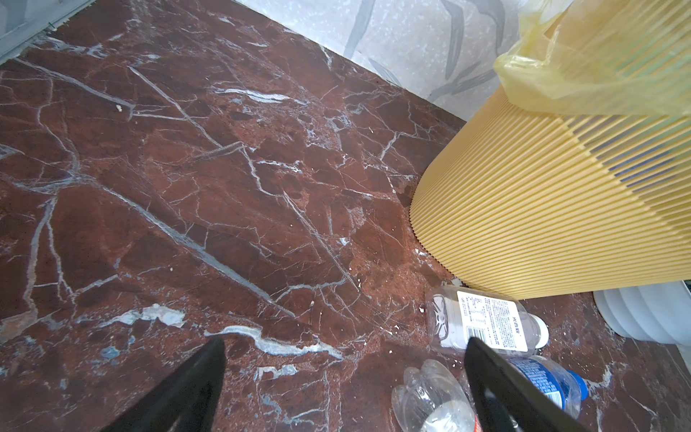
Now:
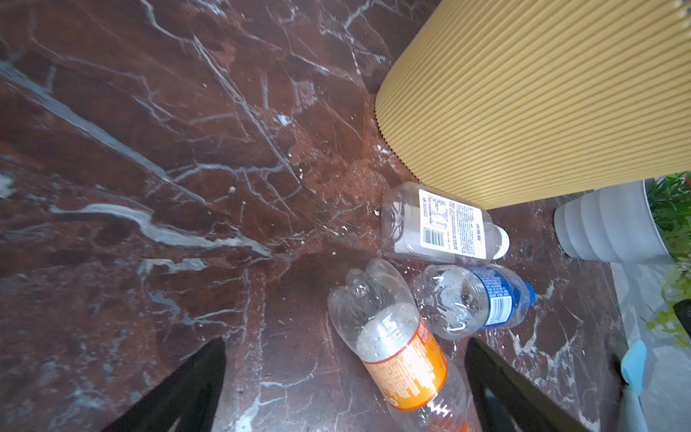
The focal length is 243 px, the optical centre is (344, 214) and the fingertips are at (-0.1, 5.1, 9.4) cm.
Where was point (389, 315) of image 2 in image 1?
[449, 416]
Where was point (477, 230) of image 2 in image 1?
[514, 323]
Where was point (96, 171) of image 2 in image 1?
[229, 301]
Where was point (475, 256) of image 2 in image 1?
[517, 349]
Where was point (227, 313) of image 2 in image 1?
[314, 412]
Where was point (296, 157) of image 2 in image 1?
[355, 269]
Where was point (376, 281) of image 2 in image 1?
[433, 382]
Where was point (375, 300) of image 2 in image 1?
[435, 401]
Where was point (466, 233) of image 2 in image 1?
[505, 326]
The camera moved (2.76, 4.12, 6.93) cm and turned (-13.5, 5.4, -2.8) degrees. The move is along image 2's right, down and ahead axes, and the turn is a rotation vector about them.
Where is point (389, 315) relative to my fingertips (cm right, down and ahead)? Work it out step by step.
Match in image 1: (449, 416)
Lens distortion: small, but non-square pixels can throw off triangulation
Estimated depth ~ 16.5 cm
Right of the camera ~ 3.1 cm
Down from the camera ~ 6.4 cm
Offset = (right, down, depth) - fingertips = (3.1, 6.4, 16.5) - (-0.1, 5.1, 9.4) = (3.2, 1.3, 7.1) cm
If I closed now, would that point be between the fingertips? no
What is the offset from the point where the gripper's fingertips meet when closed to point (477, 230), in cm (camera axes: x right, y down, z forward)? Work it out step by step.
Match in image 1: (514, 323)
Lens distortion: small, but non-square pixels can throw off triangulation
Estimated depth ~ 25.8 cm
Right of the camera ~ 14.2 cm
Down from the camera ~ 1.5 cm
Offset = (right, down, depth) - fingertips = (14.2, 1.5, 25.8) - (-0.1, 5.1, 9.4) = (14.3, -3.6, 16.4) cm
If I closed now, would that point be between the fingertips? no
